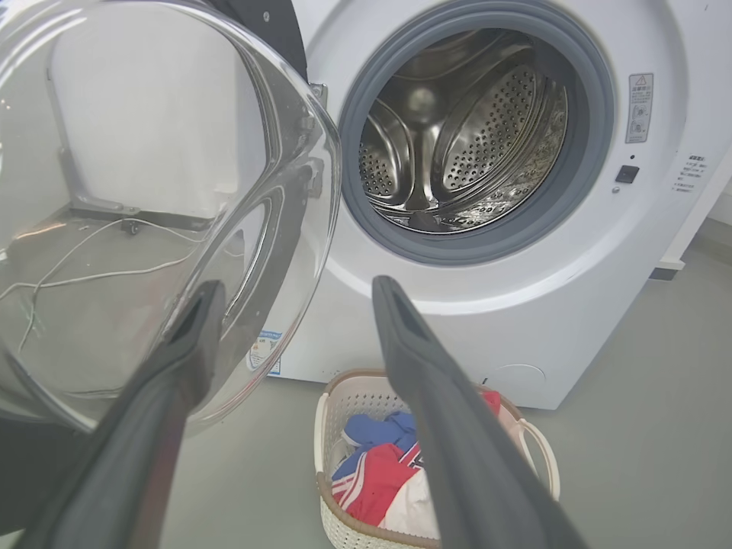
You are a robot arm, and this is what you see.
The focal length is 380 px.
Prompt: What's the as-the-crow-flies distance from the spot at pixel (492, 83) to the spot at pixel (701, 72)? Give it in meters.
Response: approx 0.432m

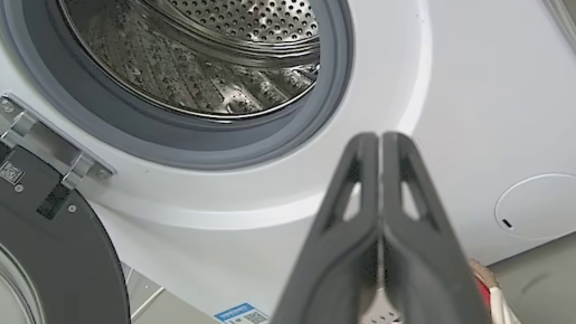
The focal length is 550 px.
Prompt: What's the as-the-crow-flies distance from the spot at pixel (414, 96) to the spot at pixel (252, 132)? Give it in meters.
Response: approx 0.205m

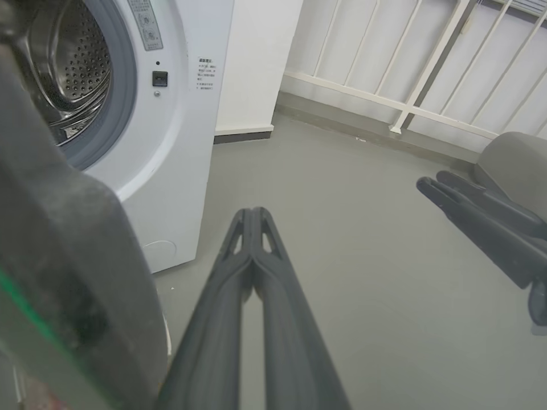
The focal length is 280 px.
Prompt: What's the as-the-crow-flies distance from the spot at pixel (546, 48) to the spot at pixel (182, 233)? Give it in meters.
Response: approx 2.123m

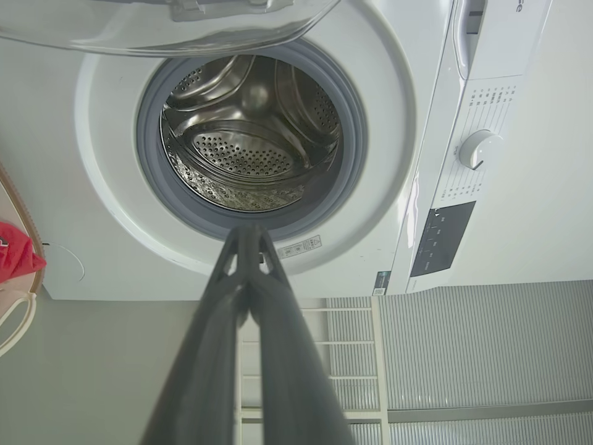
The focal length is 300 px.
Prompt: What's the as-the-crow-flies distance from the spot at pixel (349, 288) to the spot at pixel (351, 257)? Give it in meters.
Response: approx 0.080m

